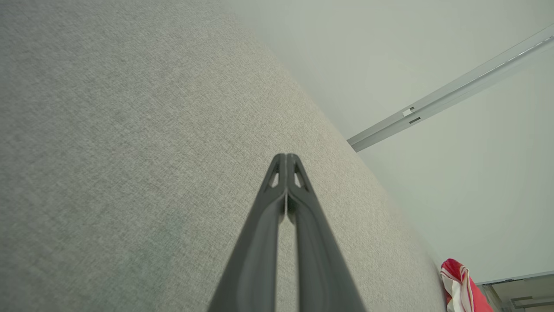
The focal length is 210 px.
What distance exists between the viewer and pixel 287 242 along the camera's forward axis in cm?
19.4

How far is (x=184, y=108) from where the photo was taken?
0.602 ft

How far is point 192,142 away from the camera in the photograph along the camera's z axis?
0.570 ft

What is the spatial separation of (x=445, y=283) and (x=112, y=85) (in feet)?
2.221

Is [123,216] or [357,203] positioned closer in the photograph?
[123,216]

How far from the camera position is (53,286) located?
3.61 inches

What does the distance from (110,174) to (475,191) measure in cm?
107.6

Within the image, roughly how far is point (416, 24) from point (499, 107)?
36.1cm

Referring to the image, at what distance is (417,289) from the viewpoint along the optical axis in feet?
1.120

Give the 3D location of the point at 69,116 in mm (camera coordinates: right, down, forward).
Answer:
(-128, -19, 123)

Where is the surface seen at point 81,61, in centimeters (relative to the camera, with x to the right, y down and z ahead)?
(-13.9, -6.0, 14.2)

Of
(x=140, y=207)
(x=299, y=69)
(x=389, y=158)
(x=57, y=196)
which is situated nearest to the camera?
(x=57, y=196)

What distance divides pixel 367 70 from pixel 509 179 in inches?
25.55

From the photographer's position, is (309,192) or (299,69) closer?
(309,192)

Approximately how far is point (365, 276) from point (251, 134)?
0.720ft

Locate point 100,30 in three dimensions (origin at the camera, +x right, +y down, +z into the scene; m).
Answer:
(-0.144, -0.095, 0.164)

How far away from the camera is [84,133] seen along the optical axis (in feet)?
0.410

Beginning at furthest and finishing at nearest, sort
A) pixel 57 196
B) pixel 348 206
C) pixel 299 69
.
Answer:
1. pixel 299 69
2. pixel 348 206
3. pixel 57 196

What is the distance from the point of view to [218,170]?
0.179m

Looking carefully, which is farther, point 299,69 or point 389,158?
point 389,158

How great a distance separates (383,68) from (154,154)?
2.226 feet

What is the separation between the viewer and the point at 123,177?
130mm

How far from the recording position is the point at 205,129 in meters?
0.188
